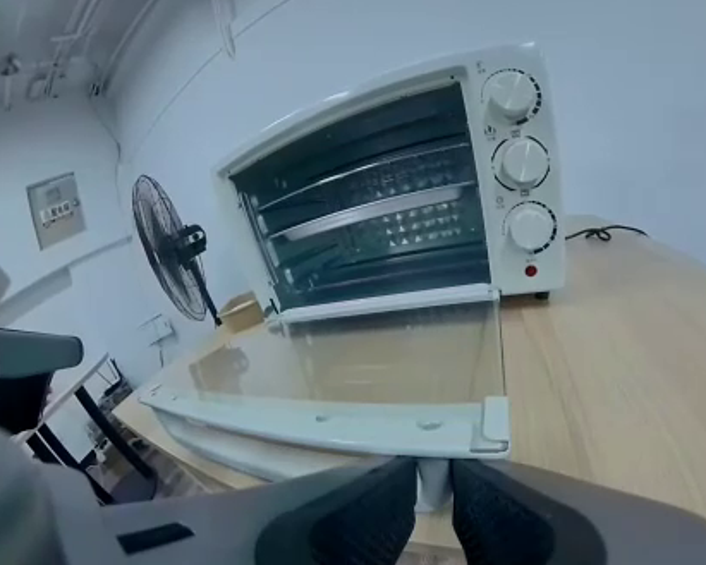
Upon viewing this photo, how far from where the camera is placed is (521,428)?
0.118 metres

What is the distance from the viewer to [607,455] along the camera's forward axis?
0.241ft

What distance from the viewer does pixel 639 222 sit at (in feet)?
2.092

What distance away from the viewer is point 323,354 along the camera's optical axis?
0.292 metres

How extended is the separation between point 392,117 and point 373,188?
0.270ft

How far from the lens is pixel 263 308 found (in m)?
0.419

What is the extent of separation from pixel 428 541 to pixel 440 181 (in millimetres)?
314

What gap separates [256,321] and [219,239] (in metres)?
1.489

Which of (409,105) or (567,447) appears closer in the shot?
(567,447)

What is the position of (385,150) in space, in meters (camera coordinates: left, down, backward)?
(-0.031, -0.153, -0.291)

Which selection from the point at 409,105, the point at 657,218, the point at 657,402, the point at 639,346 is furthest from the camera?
the point at 657,218

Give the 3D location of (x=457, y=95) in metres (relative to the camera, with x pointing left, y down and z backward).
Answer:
(-0.091, -0.193, -0.223)

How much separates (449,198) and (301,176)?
0.653ft

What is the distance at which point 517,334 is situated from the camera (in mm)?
209

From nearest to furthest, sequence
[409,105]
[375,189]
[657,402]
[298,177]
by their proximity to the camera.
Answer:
[657,402], [409,105], [375,189], [298,177]

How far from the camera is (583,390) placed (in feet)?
0.391

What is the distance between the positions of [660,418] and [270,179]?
484mm

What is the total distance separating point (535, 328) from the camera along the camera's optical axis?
20.5cm

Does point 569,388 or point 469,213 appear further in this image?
point 469,213

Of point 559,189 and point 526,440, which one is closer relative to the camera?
point 526,440

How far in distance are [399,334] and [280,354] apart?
0.161 meters

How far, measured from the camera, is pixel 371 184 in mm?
311

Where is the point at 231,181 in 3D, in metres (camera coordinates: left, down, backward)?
(0.176, -0.144, -0.371)
